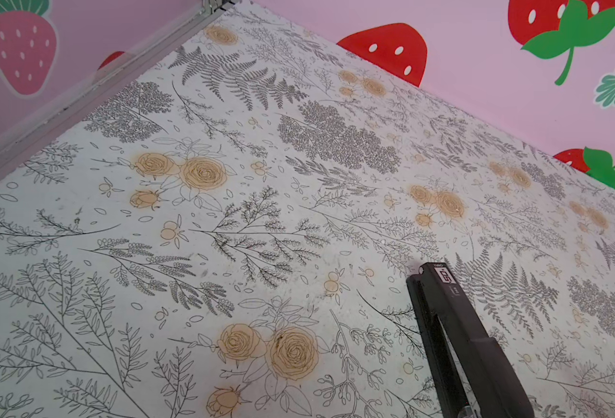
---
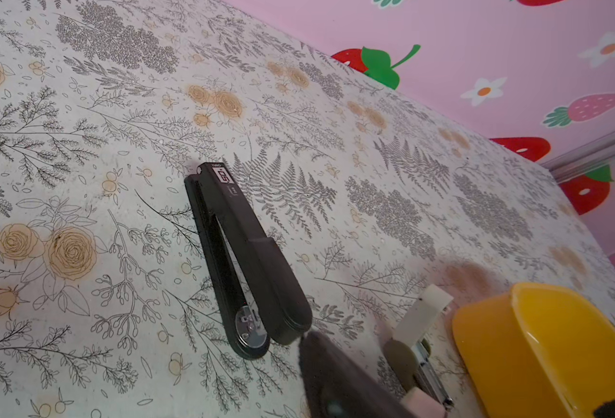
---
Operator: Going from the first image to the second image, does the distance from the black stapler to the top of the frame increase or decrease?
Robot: decrease
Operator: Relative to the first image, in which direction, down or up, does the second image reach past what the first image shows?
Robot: down
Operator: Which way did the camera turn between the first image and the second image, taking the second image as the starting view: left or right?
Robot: left
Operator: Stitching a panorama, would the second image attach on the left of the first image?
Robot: no
